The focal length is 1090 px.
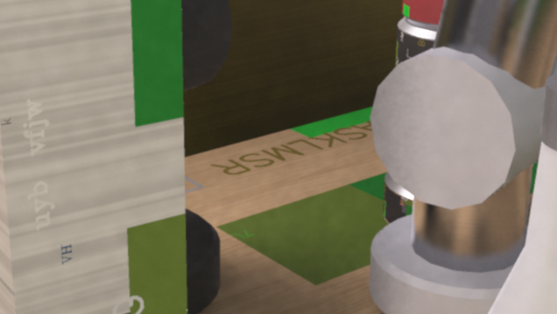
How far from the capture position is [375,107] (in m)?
0.611

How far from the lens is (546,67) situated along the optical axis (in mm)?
592

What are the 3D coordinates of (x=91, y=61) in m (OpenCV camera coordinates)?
(-0.051, -0.026, 0.294)

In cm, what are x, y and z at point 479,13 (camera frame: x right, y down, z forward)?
(10.5, -7.5, 57.2)

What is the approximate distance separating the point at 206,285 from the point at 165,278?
1.030ft

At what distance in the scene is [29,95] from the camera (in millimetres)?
287

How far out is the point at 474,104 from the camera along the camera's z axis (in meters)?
0.574

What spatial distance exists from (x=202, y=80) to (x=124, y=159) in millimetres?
328

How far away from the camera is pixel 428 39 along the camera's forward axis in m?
0.697

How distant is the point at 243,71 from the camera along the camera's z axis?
95.1 cm

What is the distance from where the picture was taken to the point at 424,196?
0.610 m

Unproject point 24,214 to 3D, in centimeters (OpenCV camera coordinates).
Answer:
(-7.0, 1.6, 29.8)

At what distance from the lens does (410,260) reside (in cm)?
64.2

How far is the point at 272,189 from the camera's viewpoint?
0.823m
